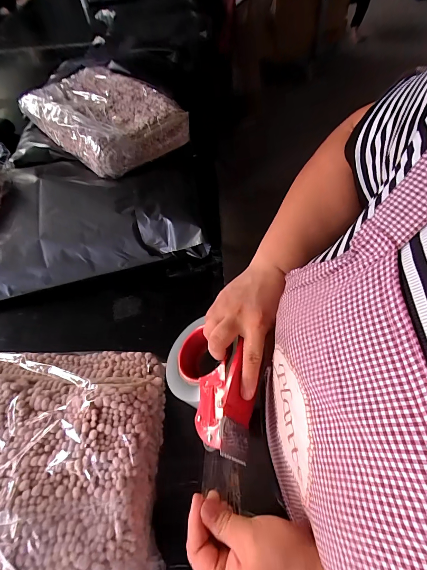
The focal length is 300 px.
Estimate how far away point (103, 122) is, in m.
0.68
